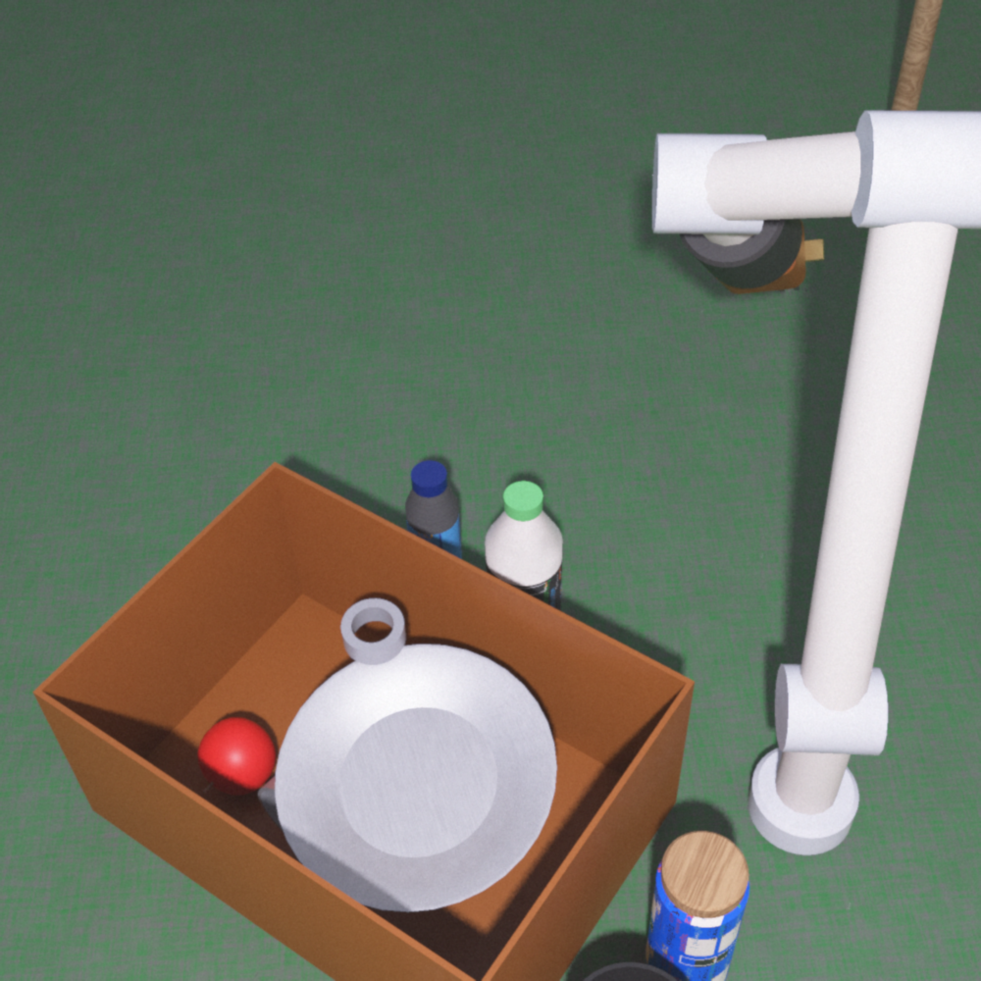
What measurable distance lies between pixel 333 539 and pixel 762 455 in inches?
17.55

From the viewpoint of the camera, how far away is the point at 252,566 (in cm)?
111.5

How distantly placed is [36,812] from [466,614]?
1.232 feet

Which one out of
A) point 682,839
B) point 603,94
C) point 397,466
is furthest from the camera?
point 603,94

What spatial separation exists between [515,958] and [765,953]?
241 mm

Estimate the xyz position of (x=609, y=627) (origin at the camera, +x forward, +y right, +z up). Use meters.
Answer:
(1.177, 0.103, -0.119)

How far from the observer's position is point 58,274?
151.6cm

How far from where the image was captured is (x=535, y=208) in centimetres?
157.2

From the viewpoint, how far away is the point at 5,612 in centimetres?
120.4

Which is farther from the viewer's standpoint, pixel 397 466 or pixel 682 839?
pixel 397 466

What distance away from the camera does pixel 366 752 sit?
3.283 ft

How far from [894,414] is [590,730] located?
1.284ft

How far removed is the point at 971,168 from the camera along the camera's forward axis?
69.8 centimetres

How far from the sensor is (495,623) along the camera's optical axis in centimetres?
103.7

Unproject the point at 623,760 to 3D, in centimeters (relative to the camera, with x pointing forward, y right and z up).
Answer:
(106.1, 10.4, -21.2)

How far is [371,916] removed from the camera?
32.68 inches

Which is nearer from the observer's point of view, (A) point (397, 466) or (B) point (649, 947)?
(B) point (649, 947)
